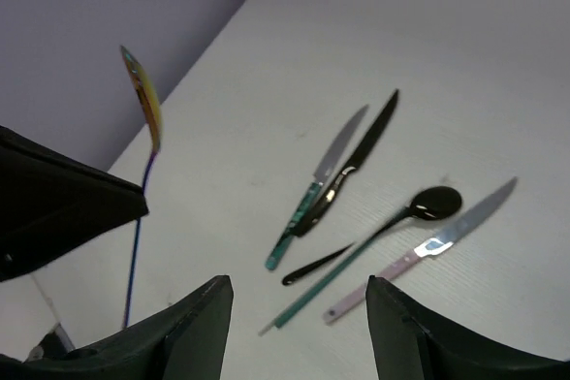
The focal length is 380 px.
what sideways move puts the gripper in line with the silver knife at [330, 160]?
38 mm right
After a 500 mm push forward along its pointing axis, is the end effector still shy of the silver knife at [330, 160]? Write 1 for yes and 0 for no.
0
